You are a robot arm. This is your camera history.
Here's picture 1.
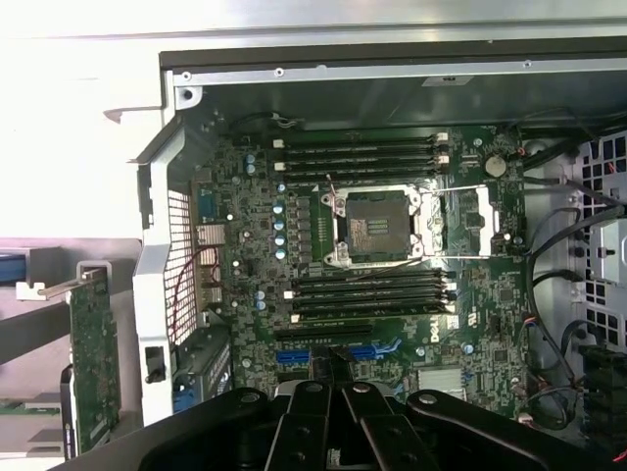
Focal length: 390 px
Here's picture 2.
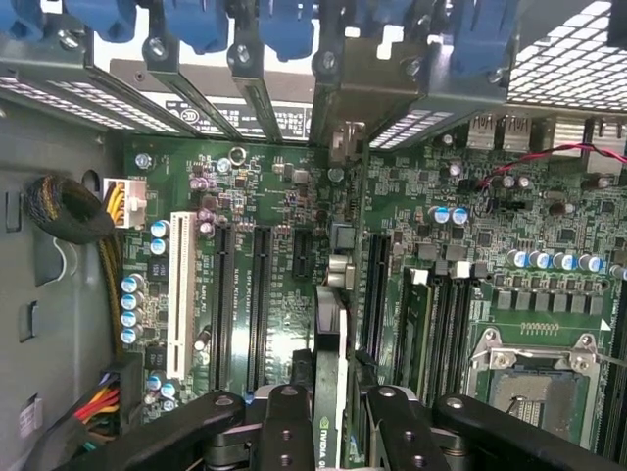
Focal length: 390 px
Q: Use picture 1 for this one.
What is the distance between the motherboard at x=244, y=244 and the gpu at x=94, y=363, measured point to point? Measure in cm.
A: ~15.8 centimeters
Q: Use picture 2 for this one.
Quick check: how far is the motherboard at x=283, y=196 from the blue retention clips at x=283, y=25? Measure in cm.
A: ~12.4 centimeters
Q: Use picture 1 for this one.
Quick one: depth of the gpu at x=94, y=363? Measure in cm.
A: ~31.6 centimeters
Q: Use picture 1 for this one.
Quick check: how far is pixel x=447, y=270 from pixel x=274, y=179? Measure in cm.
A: ~18.2 centimeters
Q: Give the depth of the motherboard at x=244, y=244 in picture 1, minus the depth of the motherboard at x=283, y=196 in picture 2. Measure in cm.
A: 15.5 centimeters
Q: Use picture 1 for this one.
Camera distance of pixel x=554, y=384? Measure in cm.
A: ~36.5 centimeters
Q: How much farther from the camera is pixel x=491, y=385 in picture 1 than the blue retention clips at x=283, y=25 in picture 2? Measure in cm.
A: 28.7 centimeters
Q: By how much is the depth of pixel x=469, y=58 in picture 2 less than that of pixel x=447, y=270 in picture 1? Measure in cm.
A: 27.7 centimeters
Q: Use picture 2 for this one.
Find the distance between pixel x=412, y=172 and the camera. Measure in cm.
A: ~20.3 centimeters
